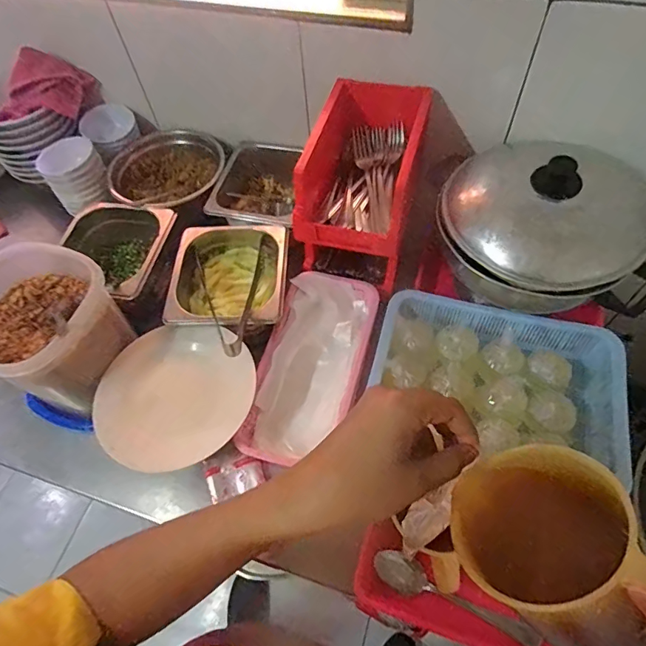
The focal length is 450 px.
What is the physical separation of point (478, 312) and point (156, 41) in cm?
68.3

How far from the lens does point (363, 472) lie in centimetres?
27.2

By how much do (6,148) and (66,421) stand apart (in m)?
0.503

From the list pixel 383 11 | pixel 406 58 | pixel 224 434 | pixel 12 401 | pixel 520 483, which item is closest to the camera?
pixel 520 483

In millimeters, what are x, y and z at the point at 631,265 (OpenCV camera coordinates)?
(346, -64, 507)

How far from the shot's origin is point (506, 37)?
753mm

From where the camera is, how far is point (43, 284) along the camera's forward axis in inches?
22.96

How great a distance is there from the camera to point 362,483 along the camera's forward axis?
272 millimetres

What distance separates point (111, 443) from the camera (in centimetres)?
53.1

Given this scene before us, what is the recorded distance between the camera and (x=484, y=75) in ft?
2.596

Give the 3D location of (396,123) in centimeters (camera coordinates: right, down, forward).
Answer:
(10.7, -29.0, 65.5)

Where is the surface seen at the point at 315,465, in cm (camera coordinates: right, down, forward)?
(-0.5, 9.0, 28.4)

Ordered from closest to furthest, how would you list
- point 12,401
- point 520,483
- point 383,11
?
point 520,483
point 383,11
point 12,401

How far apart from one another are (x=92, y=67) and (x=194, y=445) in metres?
0.657

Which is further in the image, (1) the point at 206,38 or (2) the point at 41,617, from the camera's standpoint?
(1) the point at 206,38

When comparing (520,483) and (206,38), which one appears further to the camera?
(206,38)

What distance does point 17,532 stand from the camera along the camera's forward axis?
1417 mm

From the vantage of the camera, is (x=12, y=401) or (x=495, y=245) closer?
(x=495, y=245)

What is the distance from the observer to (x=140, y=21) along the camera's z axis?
71.4 centimetres

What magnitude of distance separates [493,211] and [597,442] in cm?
31.4

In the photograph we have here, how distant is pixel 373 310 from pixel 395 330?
5.2 centimetres

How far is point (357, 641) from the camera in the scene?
1.291 m

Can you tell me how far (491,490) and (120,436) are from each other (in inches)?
16.64
